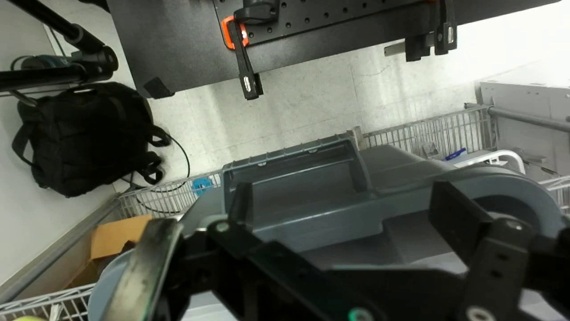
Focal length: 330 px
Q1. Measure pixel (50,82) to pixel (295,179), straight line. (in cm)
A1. 27.0 centimeters

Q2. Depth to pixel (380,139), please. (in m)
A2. About 1.174 meters.

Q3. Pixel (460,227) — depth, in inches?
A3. Its depth is about 5.4 inches.

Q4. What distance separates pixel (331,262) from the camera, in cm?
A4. Close to 31.3 centimeters.

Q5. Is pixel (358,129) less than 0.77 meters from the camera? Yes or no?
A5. No

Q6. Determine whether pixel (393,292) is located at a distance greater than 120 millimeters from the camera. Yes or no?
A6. No

